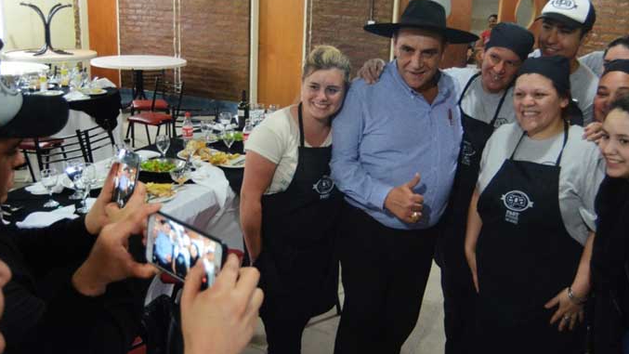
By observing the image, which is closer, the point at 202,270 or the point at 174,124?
the point at 202,270

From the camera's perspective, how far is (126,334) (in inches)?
47.9

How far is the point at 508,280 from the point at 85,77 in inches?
217

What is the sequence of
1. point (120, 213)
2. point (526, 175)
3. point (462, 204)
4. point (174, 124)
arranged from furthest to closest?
point (174, 124) → point (462, 204) → point (526, 175) → point (120, 213)

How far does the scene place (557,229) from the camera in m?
2.00

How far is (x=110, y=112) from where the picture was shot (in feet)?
17.7

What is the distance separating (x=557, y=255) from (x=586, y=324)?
33cm

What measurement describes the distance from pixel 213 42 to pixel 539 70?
7.05 m

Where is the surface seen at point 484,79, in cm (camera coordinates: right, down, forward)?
(75, -43, 242)

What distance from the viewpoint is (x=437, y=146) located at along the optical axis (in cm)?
221

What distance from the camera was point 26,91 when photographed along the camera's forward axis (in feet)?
17.9

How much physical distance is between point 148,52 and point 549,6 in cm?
749

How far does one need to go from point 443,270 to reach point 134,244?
6.08 ft

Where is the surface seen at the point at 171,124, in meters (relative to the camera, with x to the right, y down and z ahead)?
(-1.86, -0.68, 7.19)

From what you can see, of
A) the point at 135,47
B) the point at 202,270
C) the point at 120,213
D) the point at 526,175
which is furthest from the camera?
the point at 135,47

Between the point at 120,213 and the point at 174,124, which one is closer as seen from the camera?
the point at 120,213

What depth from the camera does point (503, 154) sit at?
2132 millimetres

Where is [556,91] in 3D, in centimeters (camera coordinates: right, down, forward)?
(88, -31, 201)

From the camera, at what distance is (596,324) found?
195 centimetres

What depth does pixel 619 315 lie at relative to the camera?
1.86 meters

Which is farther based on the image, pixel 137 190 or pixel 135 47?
pixel 135 47

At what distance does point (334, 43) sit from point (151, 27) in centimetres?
321

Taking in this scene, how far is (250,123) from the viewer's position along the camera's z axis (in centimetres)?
430
